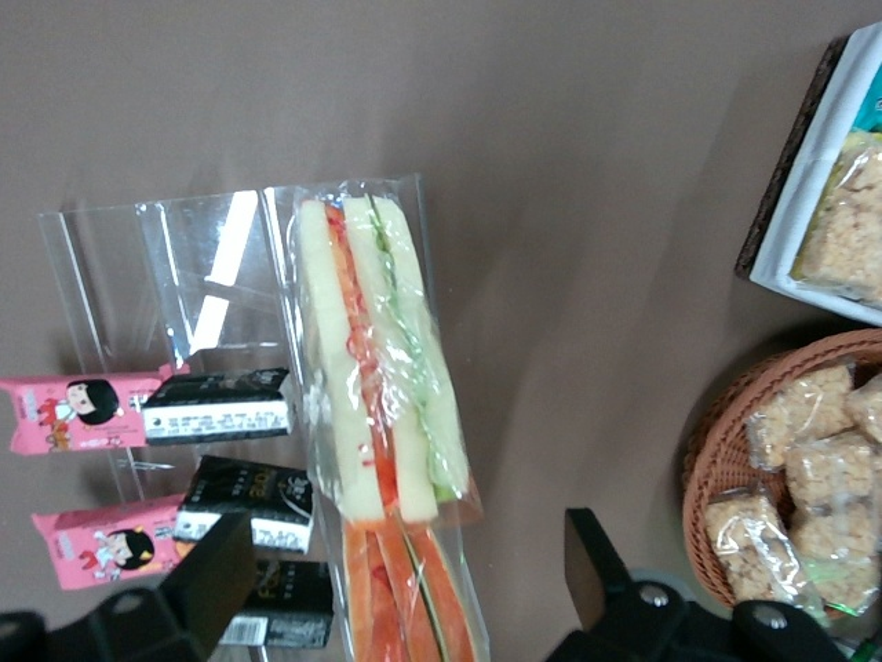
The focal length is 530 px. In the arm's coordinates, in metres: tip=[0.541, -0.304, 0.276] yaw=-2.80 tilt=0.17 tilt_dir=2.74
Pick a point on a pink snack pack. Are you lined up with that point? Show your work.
Pink snack pack: at (102, 545)
Where the gripper would land: (407, 465)
Gap right in the image ~ -0.208 m
Gap up in the image ~ -0.138 m
Image right, in the arm's axes = (cos(yaw), sin(yaw)) = (cos(-2.80), sin(-2.80)) = (-0.942, -0.335)
Image up, in the arm's axes = (-sin(yaw), cos(yaw)) = (0.335, -0.942)
Move = gap right * image right + gap up * image up = -0.208 * (-0.942, -0.335) + (-0.138) * (0.335, -0.942) = (0.150, 0.200) m
Target = tip + move = (0.541, -0.304) + (0.150, 0.200) = (0.691, -0.104) m
Length of the move = sqrt(0.150**2 + 0.200**2) = 0.250 m
Lined up (within 0.02 m)? 0.250 >= 0.02, so no
